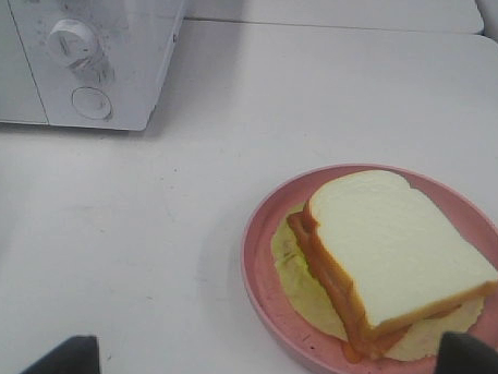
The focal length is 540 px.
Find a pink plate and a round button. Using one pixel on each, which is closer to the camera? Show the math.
Pink plate: at (317, 350), depth ≈ 37.8 cm
Round button: at (89, 100), depth ≈ 49.9 cm
Depths: 37.8 < 49.9
Closer to the camera: pink plate
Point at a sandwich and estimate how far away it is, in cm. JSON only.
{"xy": [395, 269], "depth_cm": 37.2}
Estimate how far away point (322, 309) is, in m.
0.387
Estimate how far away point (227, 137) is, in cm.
54.5
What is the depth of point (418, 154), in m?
0.538
